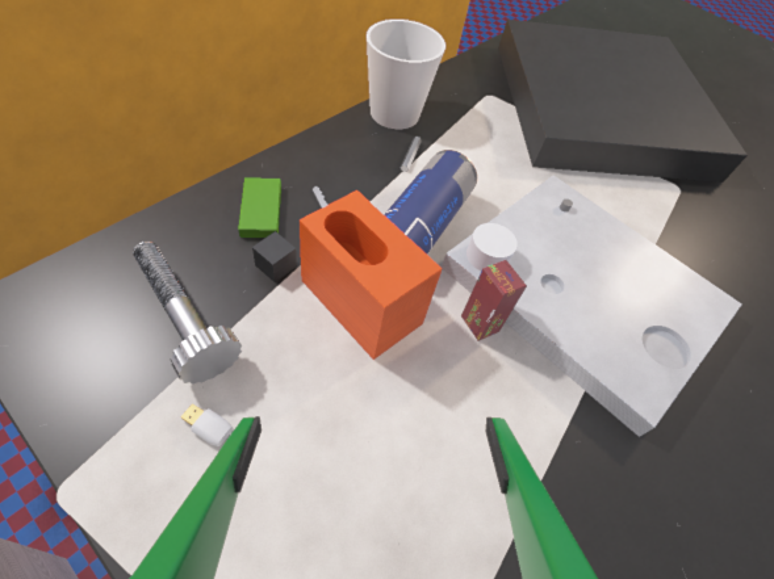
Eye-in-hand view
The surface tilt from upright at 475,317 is 0 deg.
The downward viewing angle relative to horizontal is 54 deg.
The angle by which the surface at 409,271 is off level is 0 deg.
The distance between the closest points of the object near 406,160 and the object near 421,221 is 2.7 cm.
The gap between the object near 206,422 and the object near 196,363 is 1.4 cm.
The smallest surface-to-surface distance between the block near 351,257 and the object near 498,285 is 3.5 cm.
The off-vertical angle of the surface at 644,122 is 90 deg.
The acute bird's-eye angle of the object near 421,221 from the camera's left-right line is 60 deg.
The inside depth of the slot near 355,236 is 3.8 cm.
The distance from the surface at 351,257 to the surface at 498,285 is 11.1 cm.
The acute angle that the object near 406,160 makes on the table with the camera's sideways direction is 73 deg.
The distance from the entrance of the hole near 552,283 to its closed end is 0.7 cm.
